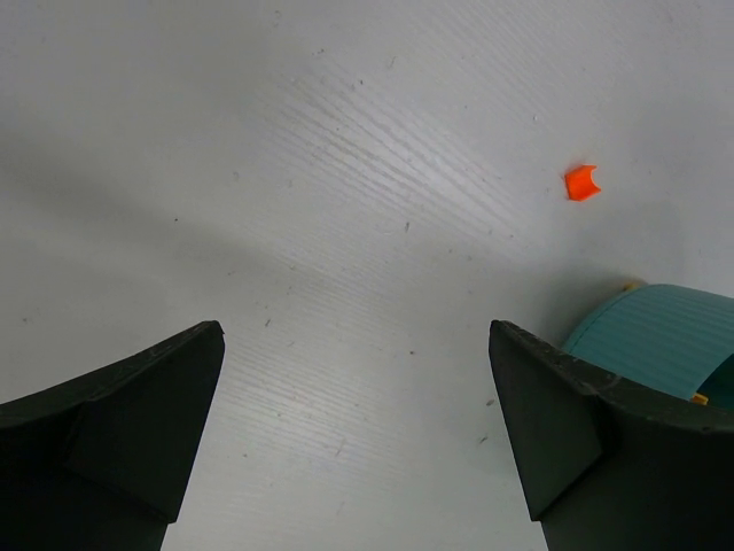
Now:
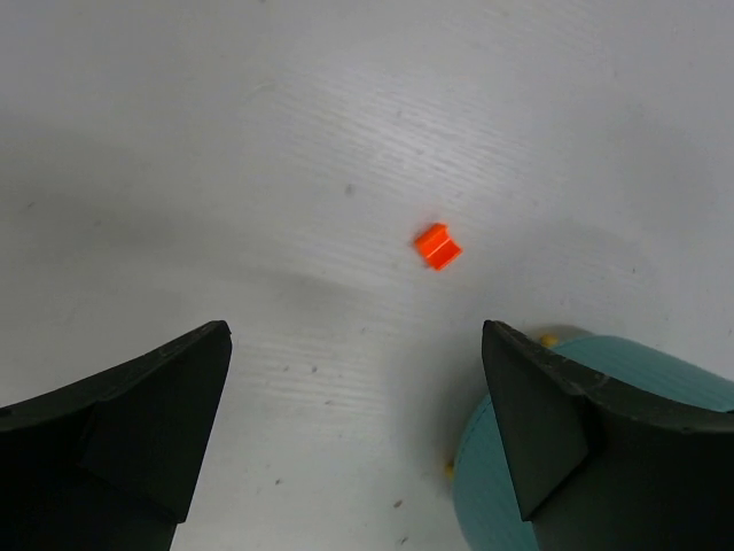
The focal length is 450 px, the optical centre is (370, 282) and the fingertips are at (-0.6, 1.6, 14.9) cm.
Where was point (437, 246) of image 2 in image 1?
[580, 184]
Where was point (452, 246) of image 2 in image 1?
[591, 186]
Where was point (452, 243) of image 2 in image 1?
[592, 184]
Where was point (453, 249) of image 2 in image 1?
[591, 189]
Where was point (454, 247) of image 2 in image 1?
[593, 187]
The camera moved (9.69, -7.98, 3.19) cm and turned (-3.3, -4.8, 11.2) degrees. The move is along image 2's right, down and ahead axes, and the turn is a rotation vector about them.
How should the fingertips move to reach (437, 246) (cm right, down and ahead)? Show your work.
Same point in image 1: (580, 184)
Lens distortion: small
Without the rotation = (580, 184) rotated by (3.3, 4.8, -11.2) degrees = (604, 106)
Shift in x = 604 − 437 = 167 px
Pixels from centre = 604 − 370 = 234 px
Depth = (focal length × move right − pixels from centre × move ahead) / shift = (450 × 9.69 − 234 × 3.19) / 167 = (4360.5 − 746.46) / 167 = 3614.04 / 167 = 21.6 cm
Right of the camera = (x − centre x) × depth / focal length = (437 − 370) × 21.6 / 450 = 3.2 cm
Down from the camera = (y − centre y) × depth / focal length = (246 − 282) × 21.6 / 450 = -1.7 cm
From the fingertips = (right, down, depth) − fingertips = (3.2, -1.7, 21.6) − (-0.6, 1.6, 14.9) = (3.8, -3.3, 6.7) cm
Between the fingers? no
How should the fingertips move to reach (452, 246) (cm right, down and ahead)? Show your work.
Same point in image 1: (591, 186)
Lens distortion: small
Without the rotation = (591, 186) rotated by (3.3, 4.8, -11.2) degrees = (617, 106)
Shift in x = 617 − 452 = 165 px
Pixels from centre = 617 − 370 = 247 px
Depth = (focal length × move right − pixels from centre × move ahead) / shift = (450 × 9.69 − 247 × 3.19) / 165 = (4360.5 − 787.93) / 165 = 3572.57 / 165 = 21.7 cm
Right of the camera = (x − centre x) × depth / focal length = (452 − 370) × 21.7 / 450 = 4.0 cm
Down from the camera = (y − centre y) × depth / focal length = (246 − 282) × 21.7 / 450 = -1.7 cm
From the fingertips = (right, down, depth) − fingertips = (4.0, -1.7, 21.7) − (-0.6, 1.6, 14.9) = (4.6, -3.3, 6.8) cm
Between the fingers? no
